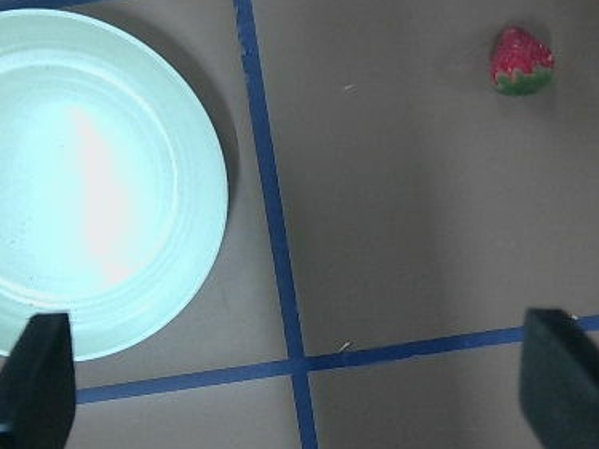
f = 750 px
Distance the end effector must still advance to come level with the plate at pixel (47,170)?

261 millimeters.

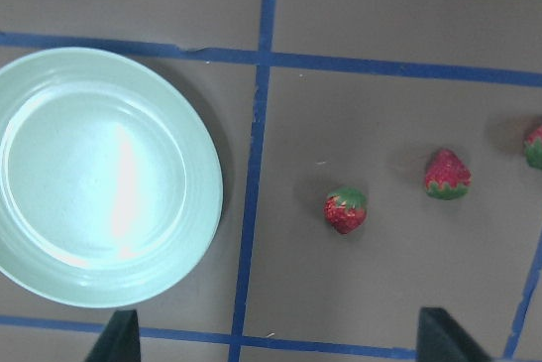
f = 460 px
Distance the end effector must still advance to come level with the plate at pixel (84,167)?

201 millimeters.

